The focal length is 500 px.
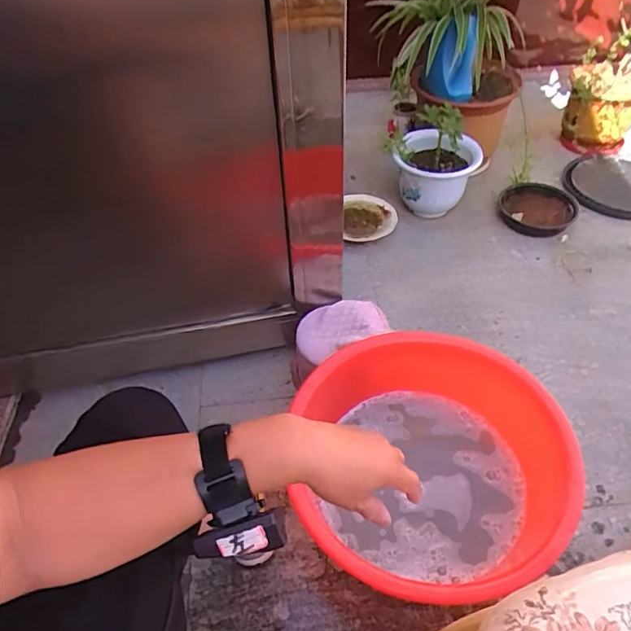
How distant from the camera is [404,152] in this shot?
1.409 metres

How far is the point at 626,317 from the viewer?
113.6 centimetres

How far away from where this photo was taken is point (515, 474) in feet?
2.804

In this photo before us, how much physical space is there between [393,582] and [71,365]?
2.448 feet

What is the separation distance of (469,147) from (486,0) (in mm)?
358

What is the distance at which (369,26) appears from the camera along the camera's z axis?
1.466 metres

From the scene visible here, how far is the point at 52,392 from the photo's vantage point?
3.491ft

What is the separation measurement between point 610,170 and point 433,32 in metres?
0.677

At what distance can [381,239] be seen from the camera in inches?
55.61

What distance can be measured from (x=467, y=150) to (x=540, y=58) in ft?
3.763

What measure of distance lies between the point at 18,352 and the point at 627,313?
1.304 metres

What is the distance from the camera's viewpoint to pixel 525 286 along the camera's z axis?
123.0 centimetres

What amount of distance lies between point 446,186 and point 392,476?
3.611ft

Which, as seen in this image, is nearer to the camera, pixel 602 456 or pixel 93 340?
pixel 602 456

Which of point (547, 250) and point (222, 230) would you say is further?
point (222, 230)

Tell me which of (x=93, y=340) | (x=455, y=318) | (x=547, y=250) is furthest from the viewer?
(x=547, y=250)

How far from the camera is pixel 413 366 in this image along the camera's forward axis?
88.1 centimetres

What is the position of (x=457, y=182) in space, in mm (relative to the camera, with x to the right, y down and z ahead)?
(382, -355, 1366)

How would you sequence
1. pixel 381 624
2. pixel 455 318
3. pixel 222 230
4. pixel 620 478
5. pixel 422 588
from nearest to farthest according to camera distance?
pixel 422 588, pixel 381 624, pixel 620 478, pixel 455 318, pixel 222 230

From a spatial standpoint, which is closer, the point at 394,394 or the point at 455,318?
the point at 394,394

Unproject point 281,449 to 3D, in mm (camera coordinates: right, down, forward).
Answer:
(-26, 104, 385)

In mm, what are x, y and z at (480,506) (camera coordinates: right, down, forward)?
(276, 319, 817)

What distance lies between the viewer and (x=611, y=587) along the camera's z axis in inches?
11.98
